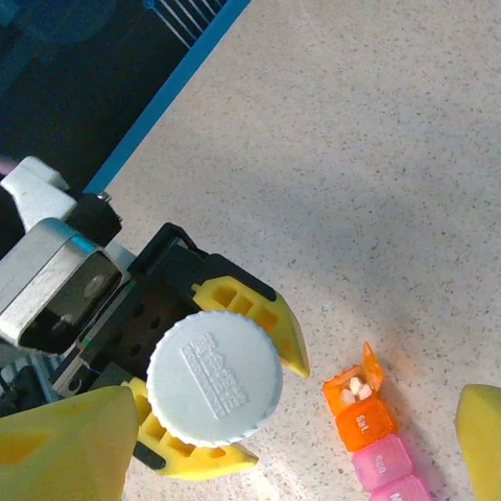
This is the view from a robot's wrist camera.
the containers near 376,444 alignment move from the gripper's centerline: Right: 6.2 centimetres and down: 18.5 centimetres.
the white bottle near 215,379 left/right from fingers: Left: 2.4 centimetres.
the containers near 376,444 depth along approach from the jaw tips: 13.9 centimetres.
